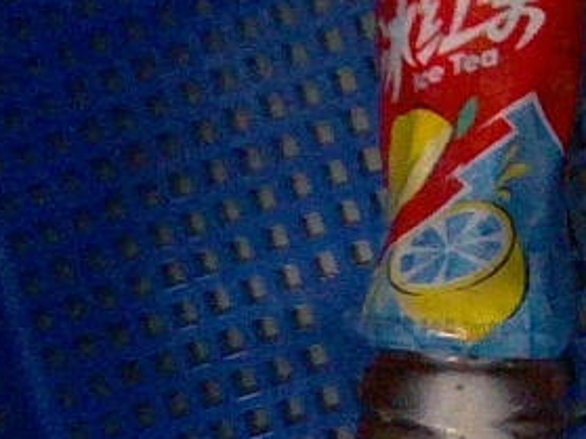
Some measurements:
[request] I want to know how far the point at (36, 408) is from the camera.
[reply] 31.8cm.
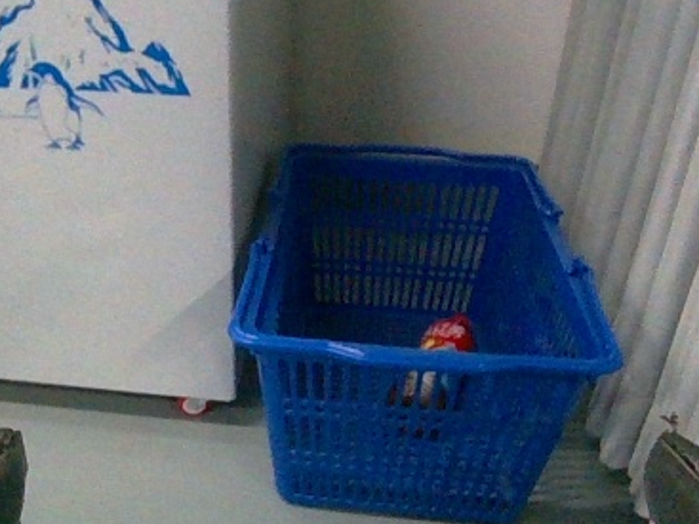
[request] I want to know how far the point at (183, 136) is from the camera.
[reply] 70.0cm.
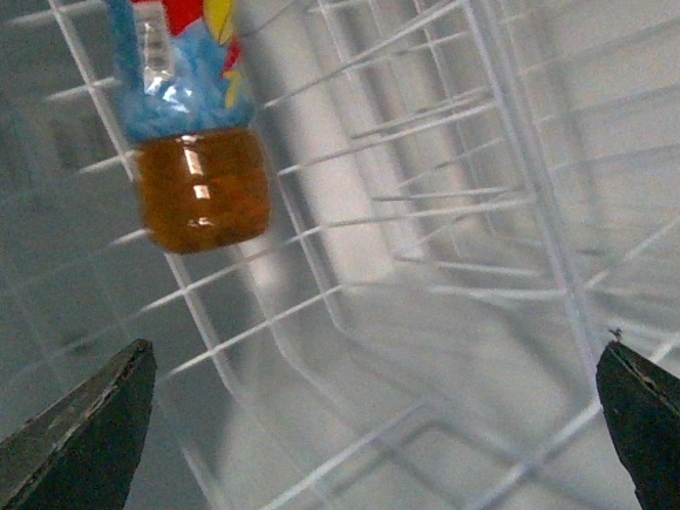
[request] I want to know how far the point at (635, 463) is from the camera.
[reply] 9.1cm.
